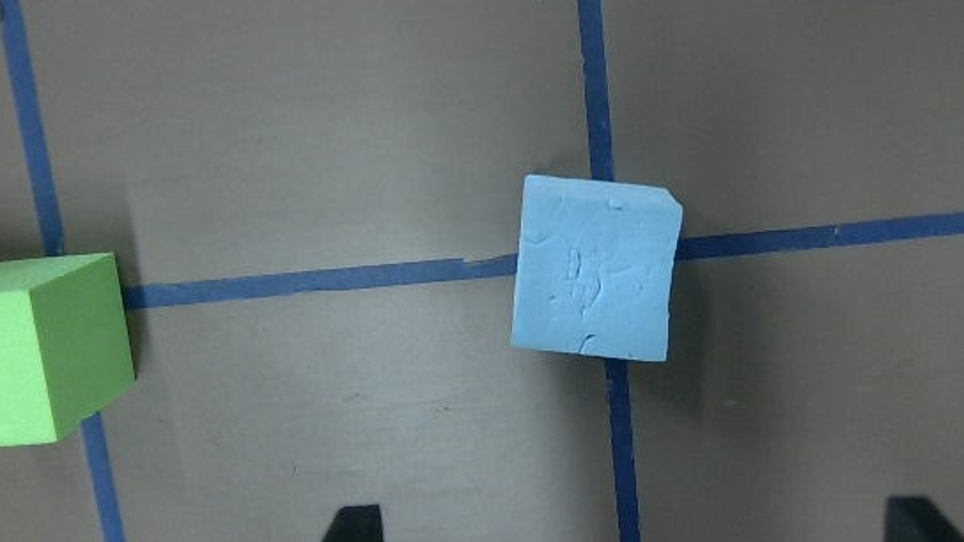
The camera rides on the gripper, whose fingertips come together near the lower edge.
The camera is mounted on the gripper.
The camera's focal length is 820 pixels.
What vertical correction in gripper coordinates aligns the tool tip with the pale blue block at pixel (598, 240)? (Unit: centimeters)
up: 3.5
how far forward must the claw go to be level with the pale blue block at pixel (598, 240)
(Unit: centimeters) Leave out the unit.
15.5
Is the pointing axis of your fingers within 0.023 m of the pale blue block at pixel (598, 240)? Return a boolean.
False
